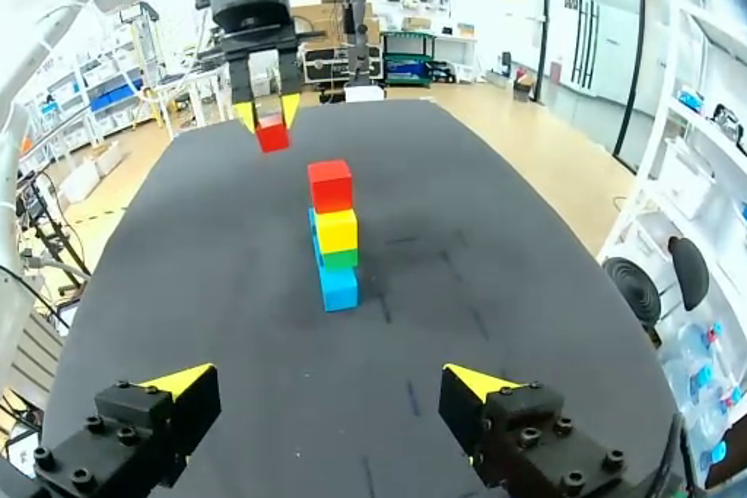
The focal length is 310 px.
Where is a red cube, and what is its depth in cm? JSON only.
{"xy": [329, 177], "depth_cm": 22.1}
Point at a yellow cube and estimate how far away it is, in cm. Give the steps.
Position in the image: (336, 227)
Edge pixels: (334, 212), (340, 251)
Size in pixels = sqrt((340 - 334)^2 + (251 - 212)^2) = 39 px
Actual size: about 3.2 cm
Depth = focal length * actual size / size in pixels = 310 * 3.2 / 39 = 25.4 cm
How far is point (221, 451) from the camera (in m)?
0.192
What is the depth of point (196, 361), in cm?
24.9
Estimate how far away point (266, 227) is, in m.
0.376
